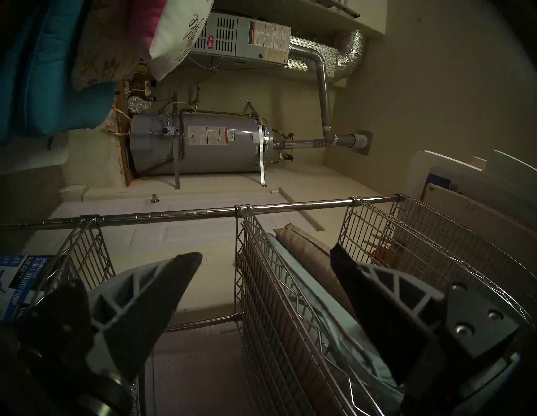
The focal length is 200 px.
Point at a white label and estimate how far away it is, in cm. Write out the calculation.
Location: (213, 136)
Endpoints: (188, 135), (228, 135)
Size in the image = 228 − 188 = 40 px
True size ≈ 38.2 cm
Depth = focal length × true size / size in the image = 200 × 38.2 / 40 = 191.0 cm
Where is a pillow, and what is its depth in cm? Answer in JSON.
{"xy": [306, 249], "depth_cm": 46.8}
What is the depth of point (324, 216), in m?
1.62
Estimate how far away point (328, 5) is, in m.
1.55
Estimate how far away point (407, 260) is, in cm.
72.9
